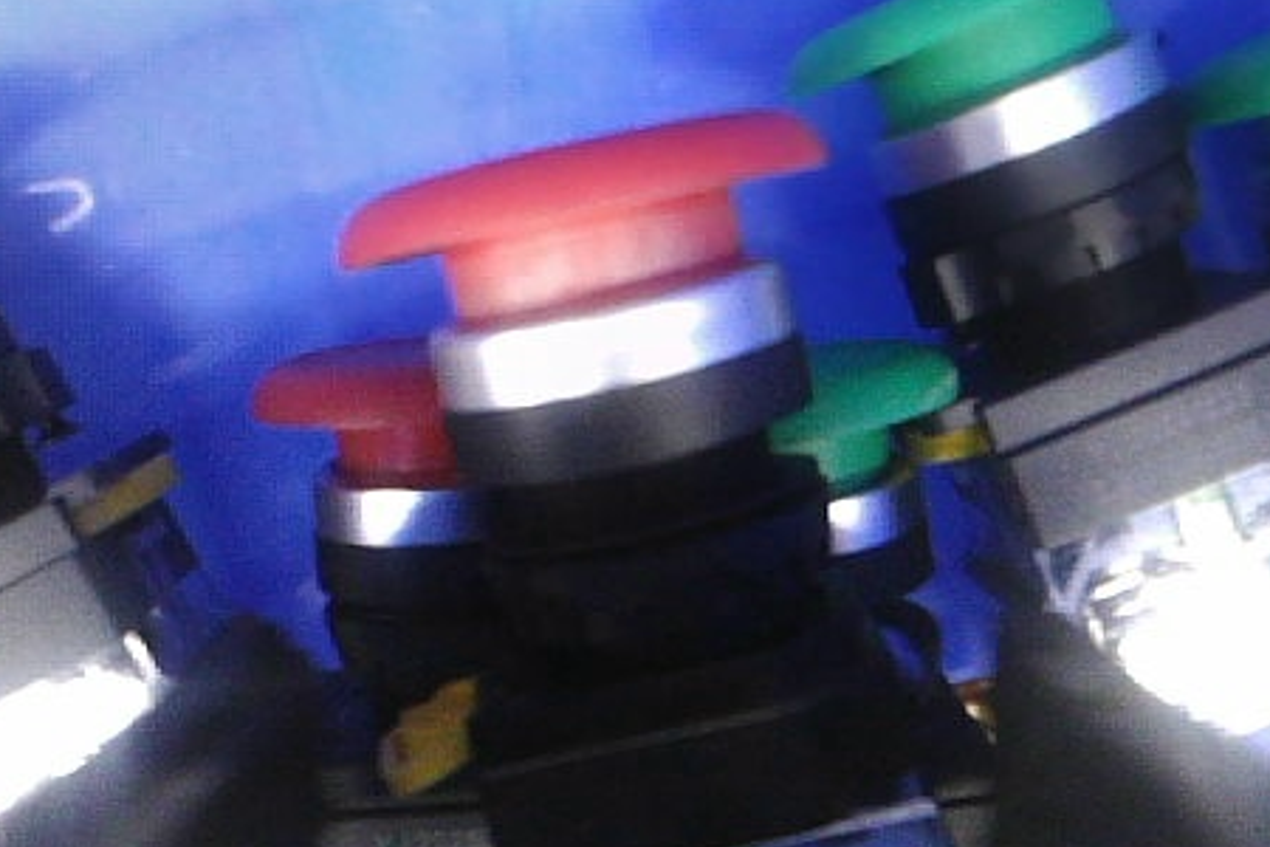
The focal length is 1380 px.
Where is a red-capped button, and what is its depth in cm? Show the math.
Location: (596, 218)
Endpoints: (570, 146), (600, 301)
Span in pixels = sqrt((600 - 570)^2 + (301 - 146)^2) = 158 px
True span: about 1.2 cm
Distance = focal length * true span / span in pixels = 1380 * 1.2 / 158 = 10.5 cm
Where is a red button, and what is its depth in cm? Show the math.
Location: (371, 393)
Endpoints: (344, 348), (361, 486)
Span in pixels = sqrt((361 - 344)^2 + (486 - 348)^2) = 139 px
True span: about 1.3 cm
Distance = focal length * true span / span in pixels = 1380 * 1.3 / 139 = 12.9 cm
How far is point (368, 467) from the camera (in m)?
0.130
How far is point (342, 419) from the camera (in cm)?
12.4
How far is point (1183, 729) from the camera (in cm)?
8.8
